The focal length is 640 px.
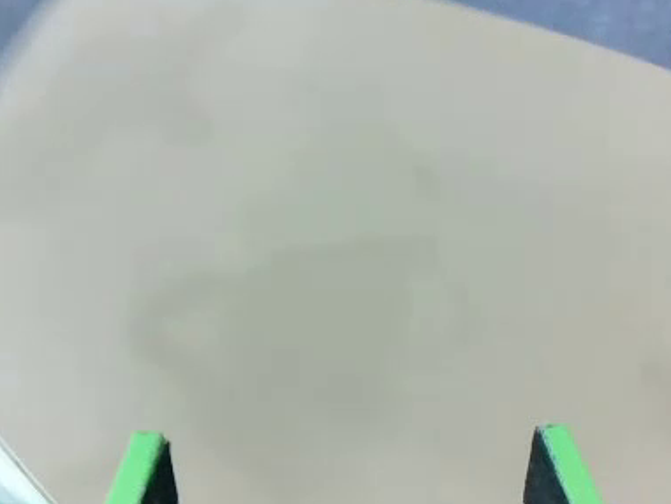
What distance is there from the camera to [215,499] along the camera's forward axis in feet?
1.57

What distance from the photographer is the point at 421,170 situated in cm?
52.6

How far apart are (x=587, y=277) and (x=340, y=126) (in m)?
0.26

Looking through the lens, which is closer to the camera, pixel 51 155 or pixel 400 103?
pixel 400 103

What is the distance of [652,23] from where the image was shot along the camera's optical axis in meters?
1.50

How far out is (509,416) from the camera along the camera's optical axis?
422 millimetres

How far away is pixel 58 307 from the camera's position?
0.62 metres

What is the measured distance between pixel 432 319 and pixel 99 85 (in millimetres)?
520

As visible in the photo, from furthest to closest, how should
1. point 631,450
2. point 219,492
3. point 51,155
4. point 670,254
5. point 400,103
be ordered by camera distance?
1. point 51,155
2. point 400,103
3. point 219,492
4. point 670,254
5. point 631,450

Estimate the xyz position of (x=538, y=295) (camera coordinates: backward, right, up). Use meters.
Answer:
(-0.449, 0.147, -0.031)

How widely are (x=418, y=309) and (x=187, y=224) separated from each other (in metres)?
0.24

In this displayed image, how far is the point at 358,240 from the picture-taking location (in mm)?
520

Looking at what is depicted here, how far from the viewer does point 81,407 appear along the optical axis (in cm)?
56.3

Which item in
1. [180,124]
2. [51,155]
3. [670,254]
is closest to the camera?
[670,254]

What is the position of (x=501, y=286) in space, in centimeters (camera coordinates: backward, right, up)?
(-46.2, 12.2, -2.5)

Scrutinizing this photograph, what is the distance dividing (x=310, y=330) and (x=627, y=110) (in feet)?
1.04

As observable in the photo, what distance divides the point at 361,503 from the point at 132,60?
575 mm

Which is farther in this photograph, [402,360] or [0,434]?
[0,434]

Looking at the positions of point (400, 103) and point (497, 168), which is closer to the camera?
point (497, 168)

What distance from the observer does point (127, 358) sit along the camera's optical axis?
564 mm

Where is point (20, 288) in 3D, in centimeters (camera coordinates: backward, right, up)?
(-65.7, -35.3, -3.8)

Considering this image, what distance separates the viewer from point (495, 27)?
1.829ft

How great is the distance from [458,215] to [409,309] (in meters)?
0.08
